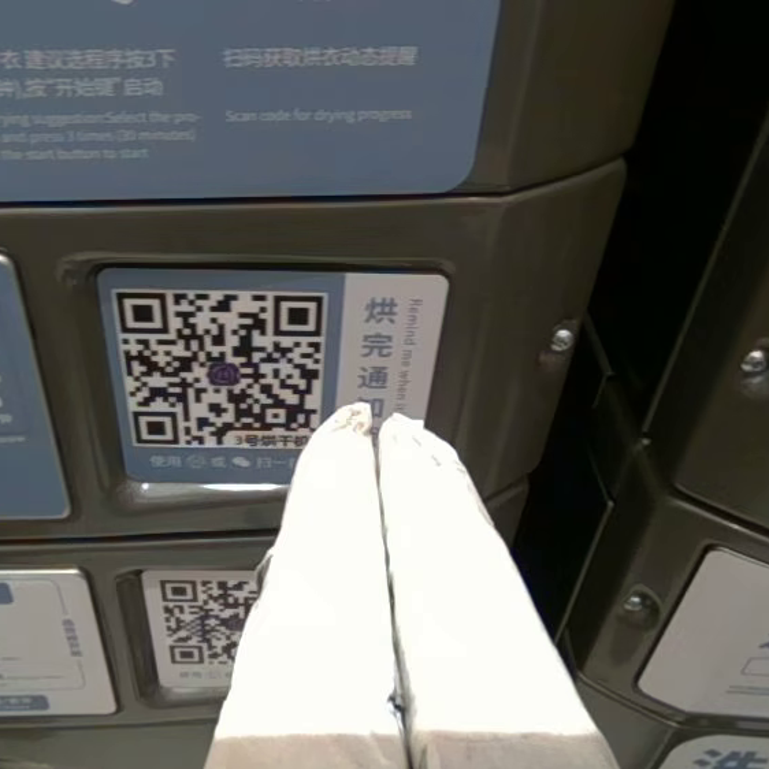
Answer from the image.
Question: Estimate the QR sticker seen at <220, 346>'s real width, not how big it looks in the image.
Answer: Somewhere near 60 mm.

